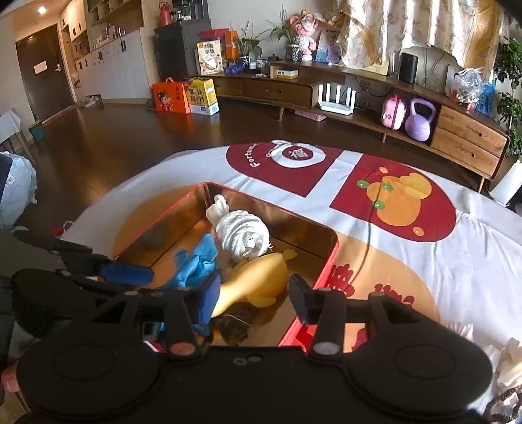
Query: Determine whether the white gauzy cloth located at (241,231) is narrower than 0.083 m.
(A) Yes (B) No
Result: A
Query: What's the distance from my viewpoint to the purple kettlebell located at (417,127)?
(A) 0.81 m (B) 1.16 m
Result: B
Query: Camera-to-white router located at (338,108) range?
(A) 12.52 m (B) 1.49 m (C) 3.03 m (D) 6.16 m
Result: B
